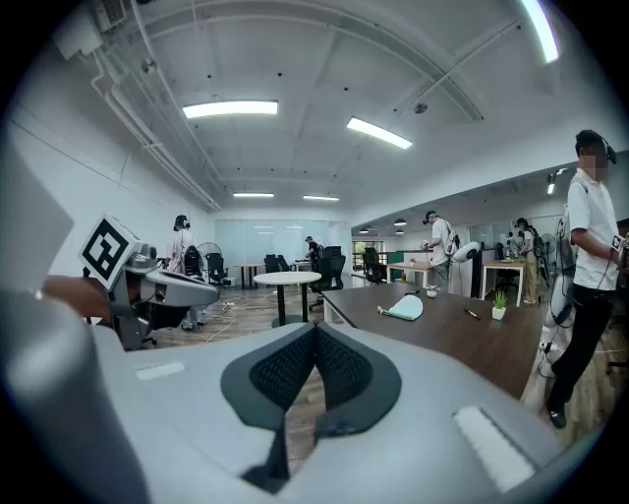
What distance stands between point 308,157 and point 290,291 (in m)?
3.74

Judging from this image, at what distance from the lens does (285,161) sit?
385.3cm

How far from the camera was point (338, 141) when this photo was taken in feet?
10.19

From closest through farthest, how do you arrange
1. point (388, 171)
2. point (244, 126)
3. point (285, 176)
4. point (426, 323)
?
point (426, 323) < point (244, 126) < point (388, 171) < point (285, 176)

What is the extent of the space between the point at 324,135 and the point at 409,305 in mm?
3669

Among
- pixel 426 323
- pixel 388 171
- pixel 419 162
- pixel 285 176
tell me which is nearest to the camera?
pixel 426 323

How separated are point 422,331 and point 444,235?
208.2cm

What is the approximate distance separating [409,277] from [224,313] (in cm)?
410.2

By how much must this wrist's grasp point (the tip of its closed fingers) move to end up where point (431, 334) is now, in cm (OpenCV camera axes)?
(43.2, 26.1, 31.7)

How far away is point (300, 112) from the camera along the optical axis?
7.285 feet

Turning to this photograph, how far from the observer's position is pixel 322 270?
2363 mm

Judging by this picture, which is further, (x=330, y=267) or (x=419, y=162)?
(x=419, y=162)

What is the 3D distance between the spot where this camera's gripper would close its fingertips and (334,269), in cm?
234.1

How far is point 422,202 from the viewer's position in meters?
2.92

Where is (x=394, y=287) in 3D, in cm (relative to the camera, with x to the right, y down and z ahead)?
(64.8, 32.2, 114.0)

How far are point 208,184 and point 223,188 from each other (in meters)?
0.76

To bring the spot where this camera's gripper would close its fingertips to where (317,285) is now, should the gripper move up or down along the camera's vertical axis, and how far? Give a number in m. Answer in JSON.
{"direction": "down", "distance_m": 0.566}

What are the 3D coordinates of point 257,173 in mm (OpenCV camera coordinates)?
(-1930, -2429, 4268)

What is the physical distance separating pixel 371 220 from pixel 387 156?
2090mm

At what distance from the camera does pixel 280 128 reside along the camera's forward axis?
8.492ft

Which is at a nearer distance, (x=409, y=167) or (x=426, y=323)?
(x=426, y=323)

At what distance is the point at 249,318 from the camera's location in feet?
7.30

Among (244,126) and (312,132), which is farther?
(312,132)

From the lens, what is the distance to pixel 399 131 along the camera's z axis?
2.36 metres

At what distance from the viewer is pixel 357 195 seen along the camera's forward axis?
5.41 m

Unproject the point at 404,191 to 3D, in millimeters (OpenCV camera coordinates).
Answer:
(2248, -1494, 3360)

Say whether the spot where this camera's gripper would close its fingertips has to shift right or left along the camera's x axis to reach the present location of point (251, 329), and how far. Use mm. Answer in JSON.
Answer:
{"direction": "left", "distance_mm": 937}
